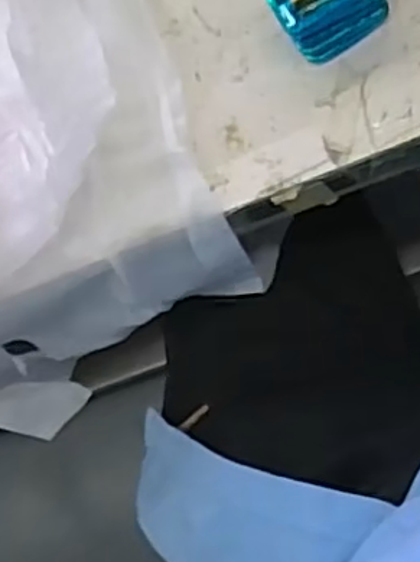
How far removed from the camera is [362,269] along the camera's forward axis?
52.3cm

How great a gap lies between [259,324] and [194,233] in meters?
0.14

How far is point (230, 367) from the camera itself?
50.9 cm

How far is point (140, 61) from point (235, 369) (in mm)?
207

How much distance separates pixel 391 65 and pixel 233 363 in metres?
0.22

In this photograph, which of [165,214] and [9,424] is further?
[9,424]

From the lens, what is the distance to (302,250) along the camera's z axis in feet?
1.71

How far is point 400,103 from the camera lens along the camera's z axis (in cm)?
36.0

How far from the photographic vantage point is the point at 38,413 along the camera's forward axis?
21.73 inches

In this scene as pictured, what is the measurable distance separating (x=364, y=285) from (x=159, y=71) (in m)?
0.21

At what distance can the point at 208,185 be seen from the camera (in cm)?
37.7

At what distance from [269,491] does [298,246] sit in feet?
0.54

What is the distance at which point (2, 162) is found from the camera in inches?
15.60

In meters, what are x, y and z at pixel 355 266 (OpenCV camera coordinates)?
(0.096, -0.009, 0.522)

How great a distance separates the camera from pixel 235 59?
0.39 meters

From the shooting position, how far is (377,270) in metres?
0.53

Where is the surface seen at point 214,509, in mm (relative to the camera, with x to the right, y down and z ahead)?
(3, 133, 465)

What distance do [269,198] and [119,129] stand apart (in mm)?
74

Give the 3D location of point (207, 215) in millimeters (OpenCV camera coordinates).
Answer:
(0, -29, 378)
